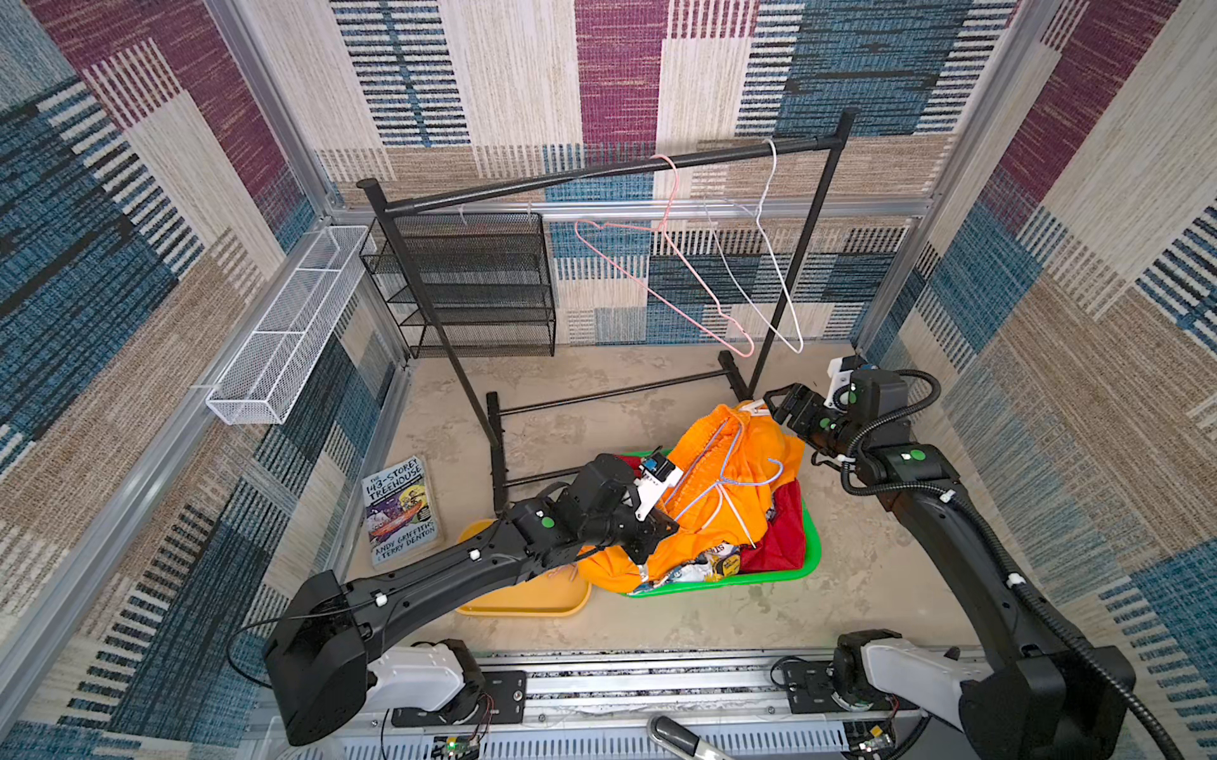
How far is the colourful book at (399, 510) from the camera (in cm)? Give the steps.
True size ≈ 14.0 cm
Edge pixels: (364, 515), (434, 504)
Size in pixels = sqrt((434 - 364)^2 + (515 - 504)^2) = 71 px
Focal length ≈ 480 px
Depth = focal length * true size / size in pixels = 480 * 14.0 / 71 = 94.6 cm
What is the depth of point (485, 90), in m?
0.796
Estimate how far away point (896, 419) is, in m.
0.585
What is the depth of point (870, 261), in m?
1.092
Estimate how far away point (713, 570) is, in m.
0.758
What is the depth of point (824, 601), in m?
0.847
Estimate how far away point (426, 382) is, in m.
1.168
